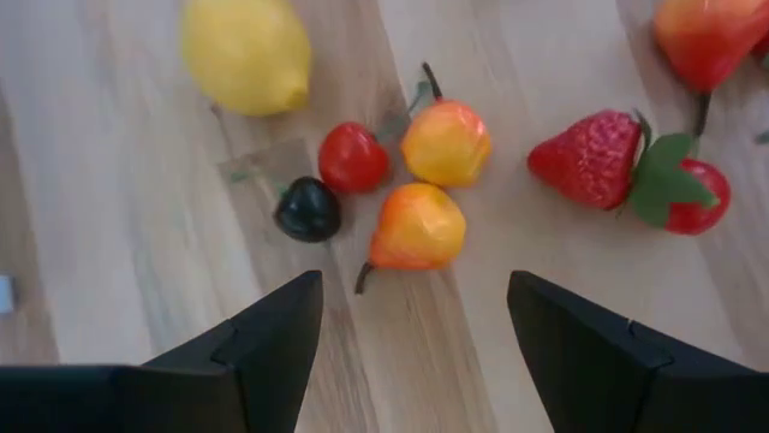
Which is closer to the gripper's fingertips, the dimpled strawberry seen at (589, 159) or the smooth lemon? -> The dimpled strawberry.
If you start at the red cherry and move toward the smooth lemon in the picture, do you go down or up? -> Up.
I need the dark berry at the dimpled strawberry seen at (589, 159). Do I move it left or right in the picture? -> Right.
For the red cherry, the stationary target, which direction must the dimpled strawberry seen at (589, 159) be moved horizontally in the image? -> Left.
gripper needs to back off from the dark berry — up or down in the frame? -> Down.
